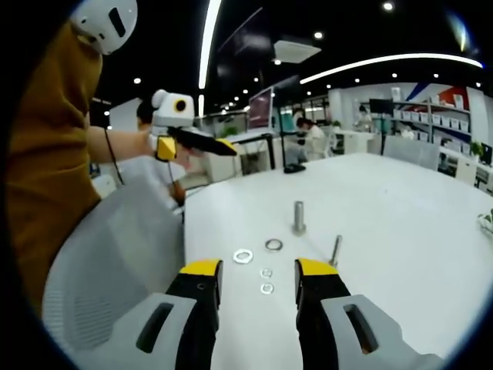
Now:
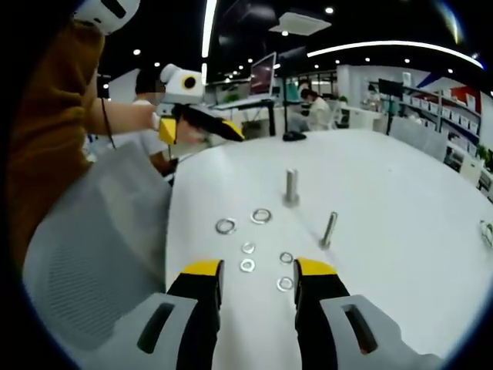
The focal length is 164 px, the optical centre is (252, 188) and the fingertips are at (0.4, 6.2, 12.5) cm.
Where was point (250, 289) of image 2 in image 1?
[269, 309]
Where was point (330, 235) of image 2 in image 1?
[337, 256]
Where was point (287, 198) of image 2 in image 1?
[295, 227]
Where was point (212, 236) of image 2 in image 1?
[231, 265]
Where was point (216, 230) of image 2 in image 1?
[233, 260]
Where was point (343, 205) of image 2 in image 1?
[346, 228]
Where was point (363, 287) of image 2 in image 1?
[371, 295]
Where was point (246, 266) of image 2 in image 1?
[266, 289]
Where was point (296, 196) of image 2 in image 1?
[304, 225]
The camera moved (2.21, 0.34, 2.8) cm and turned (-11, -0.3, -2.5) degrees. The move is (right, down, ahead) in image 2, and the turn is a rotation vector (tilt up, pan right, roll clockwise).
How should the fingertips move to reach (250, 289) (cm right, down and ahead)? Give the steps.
Same point in image 1: (269, 309)
Lens distortion: too large to triangulate
Depth by eye ≈ 16.2 cm
Right of the camera ≈ -0.2 cm
Down from the camera ≈ 11.6 cm
Offset = (right, down, depth) - fingertips = (-0.2, 11.6, 16.2) - (0.4, 6.2, 12.5) = (-0.6, 5.4, 3.7) cm
Between the fingers? no
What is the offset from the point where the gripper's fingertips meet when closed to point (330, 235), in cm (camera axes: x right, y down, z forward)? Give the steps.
Same point in image 1: (337, 256)
Lens distortion: too large to triangulate
Depth by eye ≈ 18.5 cm
Right of the camera ≈ 9.9 cm
Down from the camera ≈ 6.0 cm
Offset = (right, down, depth) - fingertips = (9.9, 6.0, 18.5) - (0.4, 6.2, 12.5) = (9.5, -0.2, 6.0) cm
Between the fingers? no
